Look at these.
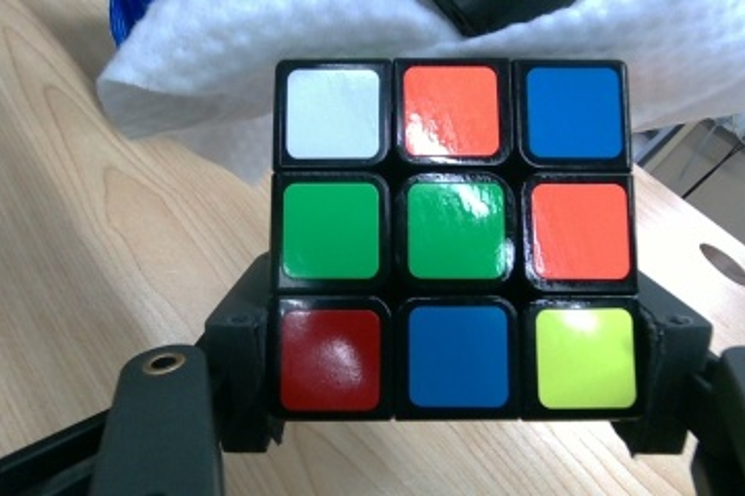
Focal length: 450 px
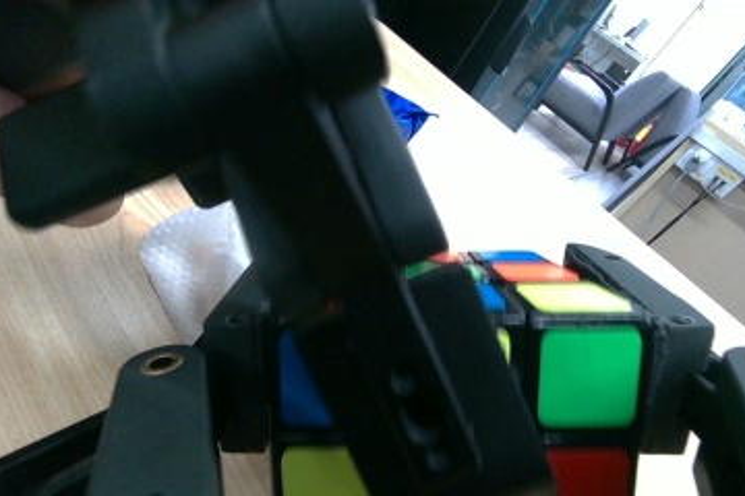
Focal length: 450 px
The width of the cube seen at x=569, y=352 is 16 millimetres.
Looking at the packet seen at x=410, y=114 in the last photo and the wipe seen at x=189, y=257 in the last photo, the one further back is the packet.
